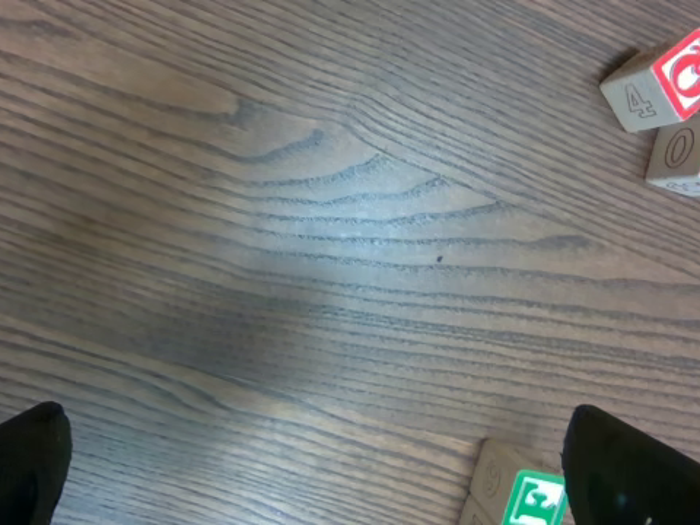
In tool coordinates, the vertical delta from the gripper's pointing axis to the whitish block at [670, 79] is 5 cm up.
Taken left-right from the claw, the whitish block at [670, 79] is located 16 cm to the right.
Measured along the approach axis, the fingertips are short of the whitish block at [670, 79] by 15 cm.
